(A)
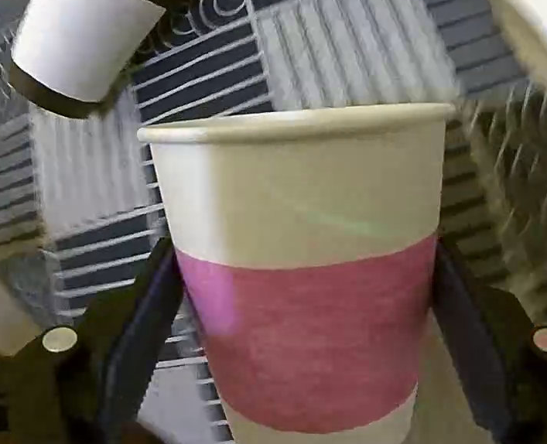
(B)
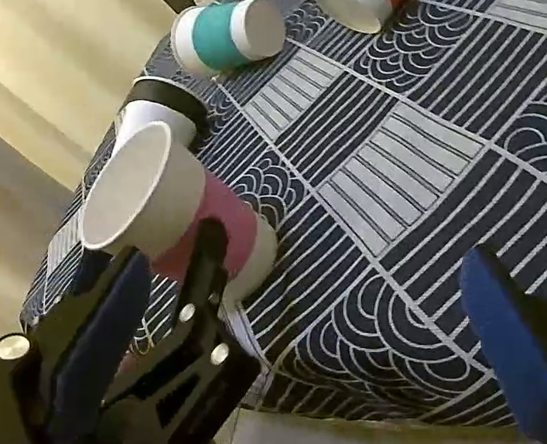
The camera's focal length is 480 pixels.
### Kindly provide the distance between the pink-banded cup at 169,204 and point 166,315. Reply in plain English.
Roughly 0.122 meters.

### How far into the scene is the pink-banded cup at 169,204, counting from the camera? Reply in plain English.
0.212 meters from the camera.

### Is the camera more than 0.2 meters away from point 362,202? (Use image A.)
No

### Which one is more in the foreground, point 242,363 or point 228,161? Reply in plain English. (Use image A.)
Should be point 228,161.

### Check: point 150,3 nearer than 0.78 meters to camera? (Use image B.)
No

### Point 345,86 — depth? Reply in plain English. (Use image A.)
It's roughly 0.189 meters from the lens.

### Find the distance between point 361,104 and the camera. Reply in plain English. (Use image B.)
It's about 0.287 meters away.

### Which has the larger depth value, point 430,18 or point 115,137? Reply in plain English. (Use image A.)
The farther one is point 115,137.

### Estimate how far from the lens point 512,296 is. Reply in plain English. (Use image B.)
The depth is 0.092 meters.

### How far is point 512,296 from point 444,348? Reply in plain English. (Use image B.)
approx 0.088 meters

